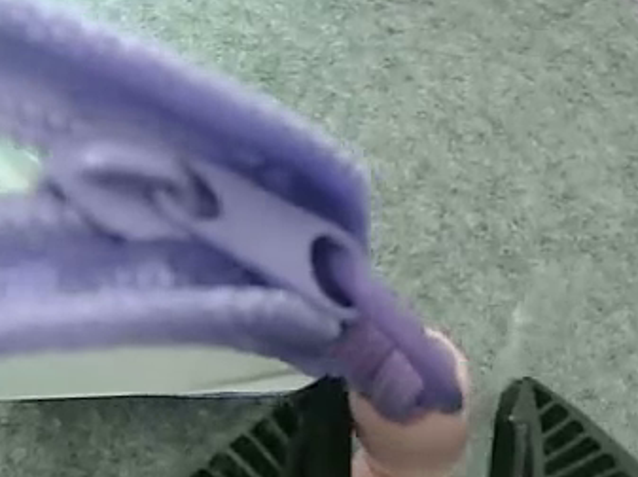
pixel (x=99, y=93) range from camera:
10 cm
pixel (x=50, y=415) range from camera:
26 cm
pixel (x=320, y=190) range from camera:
11 cm
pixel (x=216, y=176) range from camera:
10 cm
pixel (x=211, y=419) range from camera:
26 cm
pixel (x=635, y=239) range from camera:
32 cm
